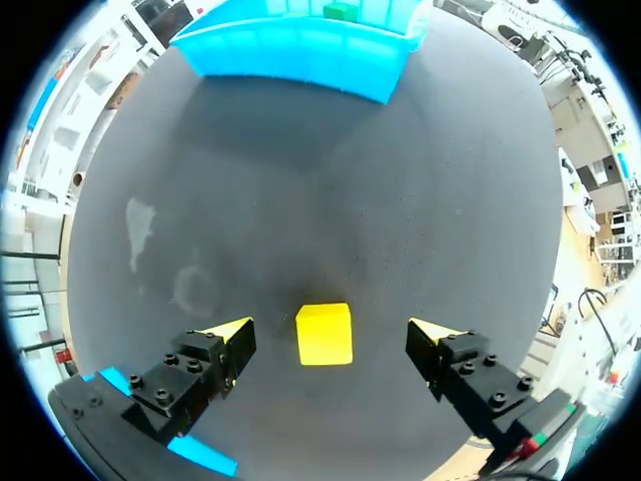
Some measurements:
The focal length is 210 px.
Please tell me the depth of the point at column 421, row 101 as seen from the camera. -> approximately 14.6 cm
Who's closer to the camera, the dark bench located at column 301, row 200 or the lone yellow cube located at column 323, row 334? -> the lone yellow cube
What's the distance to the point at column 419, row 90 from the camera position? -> approximately 14.7 cm
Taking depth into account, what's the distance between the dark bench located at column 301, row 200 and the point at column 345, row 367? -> approximately 12.3 cm
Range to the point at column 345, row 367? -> approximately 13.5 cm
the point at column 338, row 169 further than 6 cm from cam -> yes
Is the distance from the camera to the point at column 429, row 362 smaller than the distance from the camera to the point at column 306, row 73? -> yes
